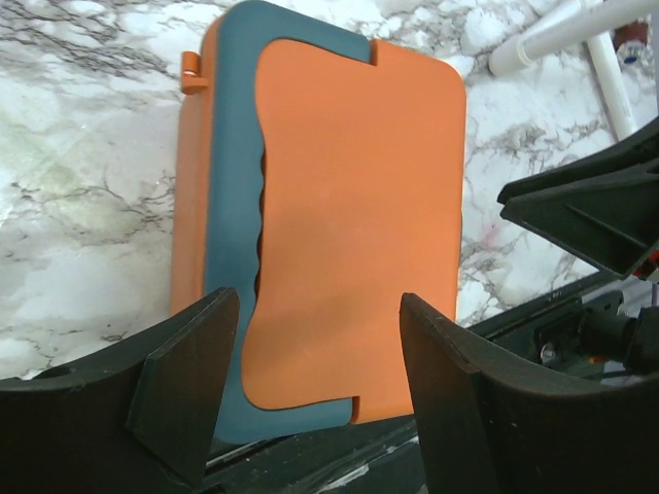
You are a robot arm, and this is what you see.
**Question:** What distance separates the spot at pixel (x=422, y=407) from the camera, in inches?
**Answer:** 4.4 inches

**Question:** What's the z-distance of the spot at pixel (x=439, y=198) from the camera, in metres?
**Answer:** 0.235 metres

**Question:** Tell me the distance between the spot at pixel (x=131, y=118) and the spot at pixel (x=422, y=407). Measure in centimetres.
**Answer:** 29.1 centimetres

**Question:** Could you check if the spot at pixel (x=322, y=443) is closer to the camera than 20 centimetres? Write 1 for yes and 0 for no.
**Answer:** 0

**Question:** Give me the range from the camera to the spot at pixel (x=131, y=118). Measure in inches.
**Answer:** 11.7 inches

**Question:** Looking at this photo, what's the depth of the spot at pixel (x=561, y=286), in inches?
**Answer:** 21.5 inches

